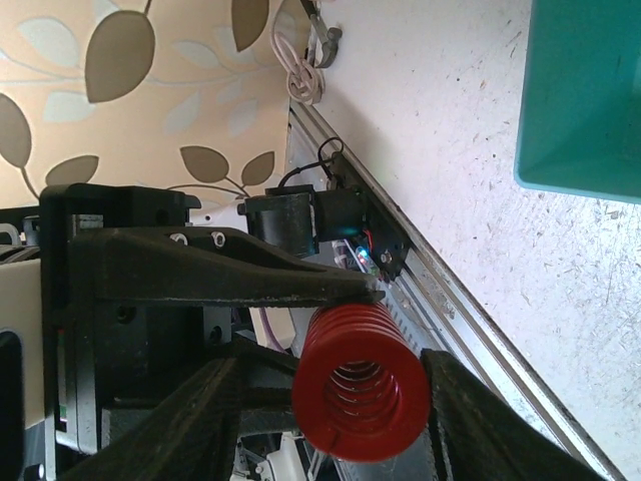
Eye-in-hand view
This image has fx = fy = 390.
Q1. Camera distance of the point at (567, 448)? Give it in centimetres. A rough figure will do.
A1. around 27 cm

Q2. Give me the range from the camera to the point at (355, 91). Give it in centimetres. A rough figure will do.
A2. around 48 cm

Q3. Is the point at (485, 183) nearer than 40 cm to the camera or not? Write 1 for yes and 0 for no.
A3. 1

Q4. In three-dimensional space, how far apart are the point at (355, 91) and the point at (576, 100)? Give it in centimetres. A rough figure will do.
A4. around 32 cm

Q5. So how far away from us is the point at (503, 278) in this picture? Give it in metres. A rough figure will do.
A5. around 0.30 m

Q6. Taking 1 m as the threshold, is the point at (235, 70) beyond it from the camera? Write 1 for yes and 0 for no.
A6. 0

